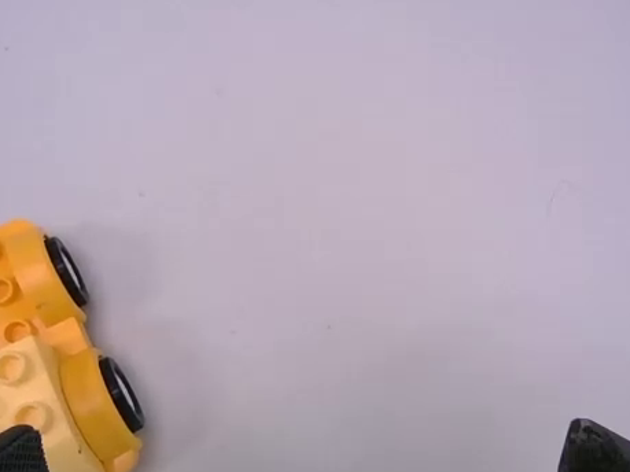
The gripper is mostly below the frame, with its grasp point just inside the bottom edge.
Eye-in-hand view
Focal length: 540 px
1. How far is it from the fingertips to the light yellow block at 8,388, in cm?
The light yellow block at 8,388 sits 9.9cm from the gripper's fingertips.
